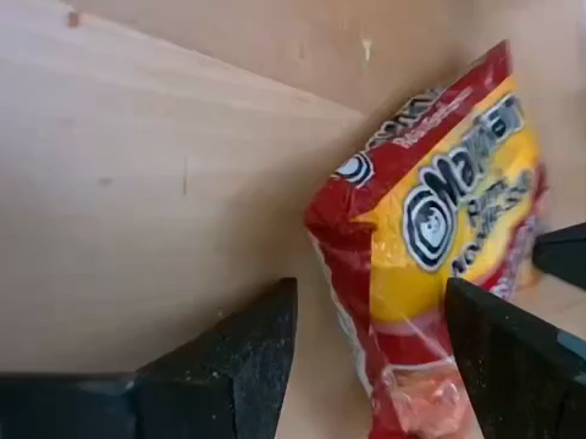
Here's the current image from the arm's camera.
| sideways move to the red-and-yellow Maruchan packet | Right: 1.6 cm. |
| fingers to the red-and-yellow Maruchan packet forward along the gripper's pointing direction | 1.7 cm. |
